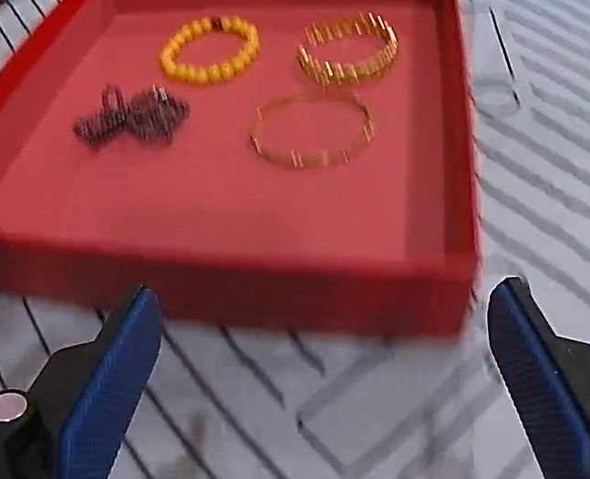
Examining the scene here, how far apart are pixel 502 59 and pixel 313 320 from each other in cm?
19.8

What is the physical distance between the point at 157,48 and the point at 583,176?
0.264 metres

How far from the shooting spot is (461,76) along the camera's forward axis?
0.221 meters

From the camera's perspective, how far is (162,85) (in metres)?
0.317

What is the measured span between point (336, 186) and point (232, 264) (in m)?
0.095

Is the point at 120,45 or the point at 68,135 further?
the point at 120,45

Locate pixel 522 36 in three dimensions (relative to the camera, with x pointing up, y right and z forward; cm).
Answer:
(12.0, 13.8, 30.8)

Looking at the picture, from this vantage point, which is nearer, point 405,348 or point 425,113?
point 405,348

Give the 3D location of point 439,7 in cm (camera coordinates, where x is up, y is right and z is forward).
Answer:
(14.0, 8.8, 31.6)

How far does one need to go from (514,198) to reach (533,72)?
0.097 metres

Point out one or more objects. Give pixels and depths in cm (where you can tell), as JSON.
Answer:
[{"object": "orange bead bracelet", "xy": [209, 49]}, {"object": "gold link bracelet", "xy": [350, 46]}, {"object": "thin gold bangle", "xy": [313, 130]}, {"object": "black chain", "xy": [131, 118]}, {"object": "red tray", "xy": [230, 280], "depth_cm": 18.1}]

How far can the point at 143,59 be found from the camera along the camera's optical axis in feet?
1.100

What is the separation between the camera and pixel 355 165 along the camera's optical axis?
25.9 cm

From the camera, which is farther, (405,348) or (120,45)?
(120,45)

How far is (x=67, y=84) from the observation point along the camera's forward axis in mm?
328

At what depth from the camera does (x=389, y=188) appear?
247mm

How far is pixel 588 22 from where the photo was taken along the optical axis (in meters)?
0.309

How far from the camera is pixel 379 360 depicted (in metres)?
0.201
